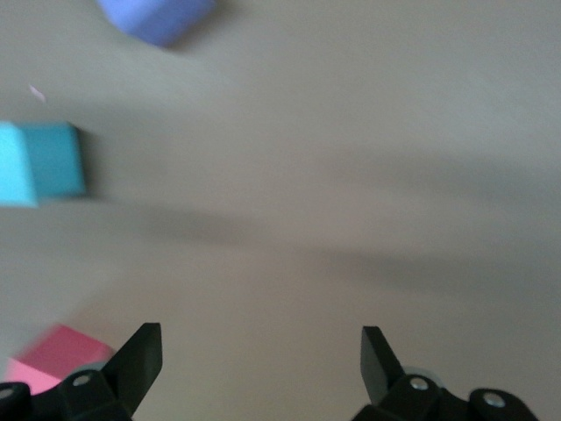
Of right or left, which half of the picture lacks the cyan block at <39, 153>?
right
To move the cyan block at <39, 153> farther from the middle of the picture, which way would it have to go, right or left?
left
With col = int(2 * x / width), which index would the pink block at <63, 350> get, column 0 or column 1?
column 0
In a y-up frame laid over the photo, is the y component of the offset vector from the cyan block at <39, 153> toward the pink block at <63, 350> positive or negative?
negative
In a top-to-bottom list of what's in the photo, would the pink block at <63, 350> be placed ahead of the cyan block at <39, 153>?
no
